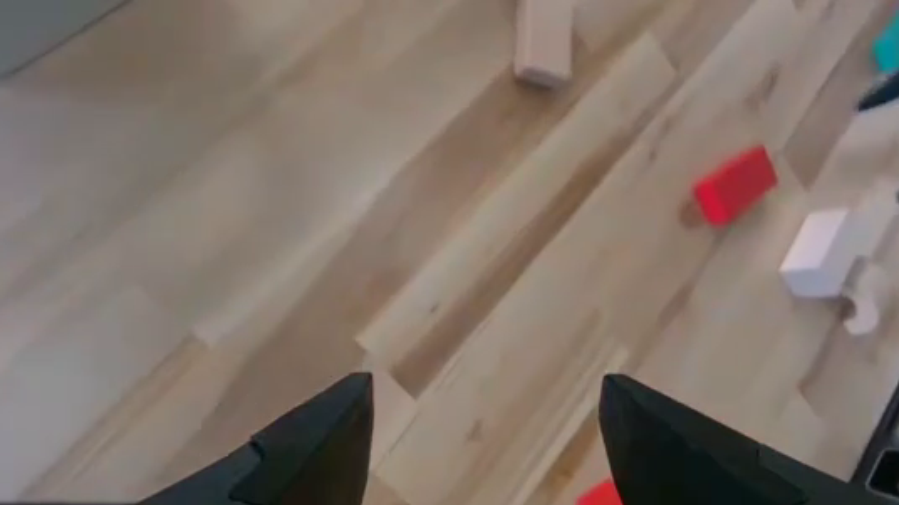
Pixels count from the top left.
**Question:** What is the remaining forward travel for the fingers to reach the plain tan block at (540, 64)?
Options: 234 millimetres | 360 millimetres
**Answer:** 234 millimetres

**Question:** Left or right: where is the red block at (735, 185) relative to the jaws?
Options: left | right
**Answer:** right

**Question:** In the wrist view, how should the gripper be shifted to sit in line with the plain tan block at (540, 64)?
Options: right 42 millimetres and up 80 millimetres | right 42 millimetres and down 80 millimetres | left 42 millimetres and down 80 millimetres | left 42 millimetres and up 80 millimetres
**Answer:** right 42 millimetres and up 80 millimetres

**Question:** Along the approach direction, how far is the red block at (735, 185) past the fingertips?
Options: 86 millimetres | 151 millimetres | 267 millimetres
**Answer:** 267 millimetres

